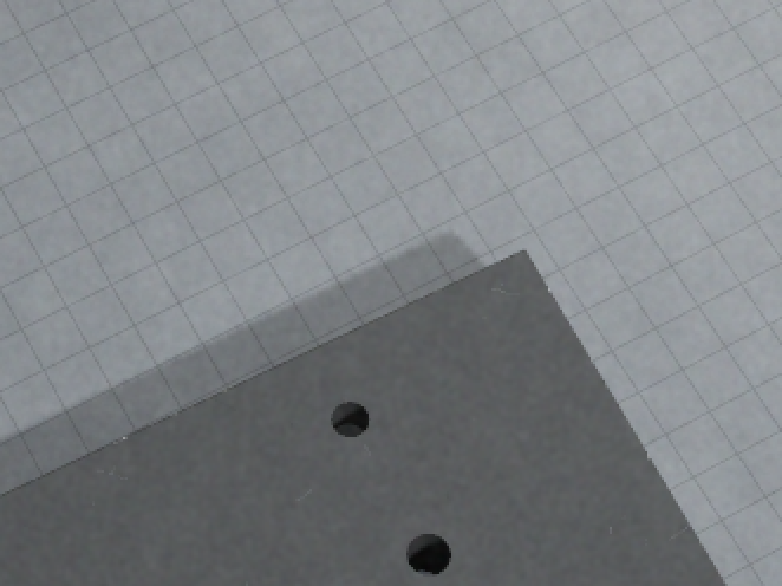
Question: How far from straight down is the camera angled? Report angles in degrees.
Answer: 24°

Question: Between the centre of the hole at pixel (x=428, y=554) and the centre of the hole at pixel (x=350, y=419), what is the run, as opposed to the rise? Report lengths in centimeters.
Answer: 3 cm

